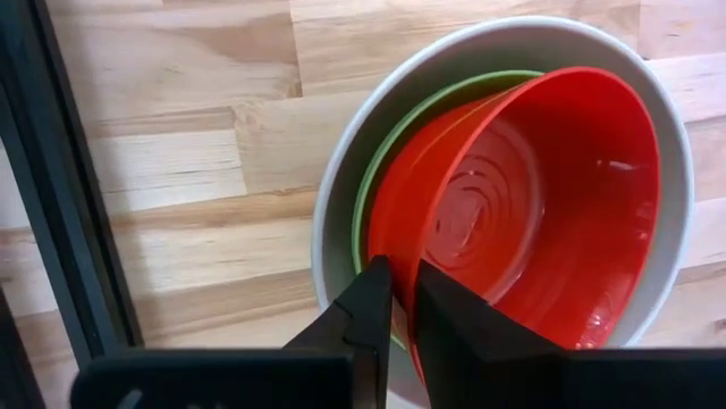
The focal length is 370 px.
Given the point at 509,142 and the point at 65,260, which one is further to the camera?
the point at 65,260

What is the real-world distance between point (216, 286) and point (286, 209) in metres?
0.057

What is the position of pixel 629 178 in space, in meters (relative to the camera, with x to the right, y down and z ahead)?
(0.095, -0.011, 0.132)

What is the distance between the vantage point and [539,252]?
0.512ft

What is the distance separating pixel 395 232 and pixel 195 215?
13.0cm

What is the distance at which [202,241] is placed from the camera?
0.195 meters

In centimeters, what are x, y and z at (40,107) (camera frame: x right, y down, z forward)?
(-14.2, -4.4, 15.8)

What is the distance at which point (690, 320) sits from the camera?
0.258 m

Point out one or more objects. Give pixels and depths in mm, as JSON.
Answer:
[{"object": "green bowl", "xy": [364, 202], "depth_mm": 131}, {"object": "whitish-grey bowl", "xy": [477, 51], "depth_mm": 132}, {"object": "red bowl", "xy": [533, 205], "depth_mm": 156}]

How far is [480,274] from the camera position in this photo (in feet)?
0.506

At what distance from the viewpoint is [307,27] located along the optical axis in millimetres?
185

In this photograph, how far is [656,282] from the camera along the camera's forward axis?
0.534 ft

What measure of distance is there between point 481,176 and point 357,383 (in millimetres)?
120

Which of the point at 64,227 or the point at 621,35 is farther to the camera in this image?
the point at 621,35

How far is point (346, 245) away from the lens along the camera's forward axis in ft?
0.465

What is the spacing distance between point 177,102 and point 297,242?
0.305 ft

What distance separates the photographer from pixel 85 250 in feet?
0.556

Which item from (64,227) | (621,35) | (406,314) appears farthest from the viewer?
(621,35)
